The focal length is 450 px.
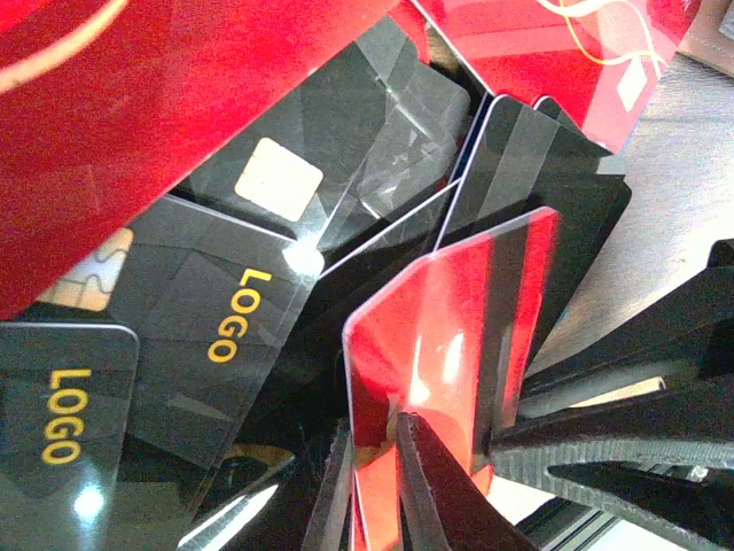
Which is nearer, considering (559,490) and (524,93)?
(524,93)

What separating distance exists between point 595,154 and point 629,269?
0.232 feet

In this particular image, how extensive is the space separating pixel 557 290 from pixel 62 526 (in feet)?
0.393

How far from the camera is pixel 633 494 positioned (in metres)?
0.122

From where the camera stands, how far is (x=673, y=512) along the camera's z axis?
0.392 ft

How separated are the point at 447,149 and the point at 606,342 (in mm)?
83

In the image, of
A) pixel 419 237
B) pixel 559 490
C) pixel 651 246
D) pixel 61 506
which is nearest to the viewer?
pixel 61 506

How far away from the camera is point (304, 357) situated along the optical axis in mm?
78

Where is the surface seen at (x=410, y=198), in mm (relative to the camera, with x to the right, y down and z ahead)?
(7, -14, 77)

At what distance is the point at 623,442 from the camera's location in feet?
0.346

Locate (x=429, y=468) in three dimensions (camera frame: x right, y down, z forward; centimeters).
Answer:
(0.9, 2.9, 6.9)

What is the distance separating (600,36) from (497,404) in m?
0.087

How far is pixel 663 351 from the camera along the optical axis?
4.62 inches

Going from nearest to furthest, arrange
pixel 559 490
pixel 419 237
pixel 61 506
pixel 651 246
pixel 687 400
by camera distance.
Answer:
pixel 61 506
pixel 419 237
pixel 687 400
pixel 559 490
pixel 651 246

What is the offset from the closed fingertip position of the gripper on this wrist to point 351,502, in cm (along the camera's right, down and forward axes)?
(-0.5, 1.0, -0.5)

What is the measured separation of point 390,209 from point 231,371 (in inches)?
1.42

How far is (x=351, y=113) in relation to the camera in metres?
0.062

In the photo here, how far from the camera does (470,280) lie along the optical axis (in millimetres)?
87

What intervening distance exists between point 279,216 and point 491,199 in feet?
0.143

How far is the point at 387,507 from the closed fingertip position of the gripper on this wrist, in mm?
25

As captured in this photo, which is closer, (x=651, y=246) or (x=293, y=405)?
(x=293, y=405)

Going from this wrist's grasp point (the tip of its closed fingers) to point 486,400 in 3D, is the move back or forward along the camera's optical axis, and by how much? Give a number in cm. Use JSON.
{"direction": "forward", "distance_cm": 1.8}

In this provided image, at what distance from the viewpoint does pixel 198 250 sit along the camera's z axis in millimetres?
56

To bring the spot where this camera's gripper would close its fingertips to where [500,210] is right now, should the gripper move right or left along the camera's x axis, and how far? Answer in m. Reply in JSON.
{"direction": "right", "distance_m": 0.025}

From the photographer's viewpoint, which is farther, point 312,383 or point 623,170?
point 623,170

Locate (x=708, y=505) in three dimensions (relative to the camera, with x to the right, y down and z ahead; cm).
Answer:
(9.1, 6.1, 12.1)

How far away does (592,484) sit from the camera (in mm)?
123
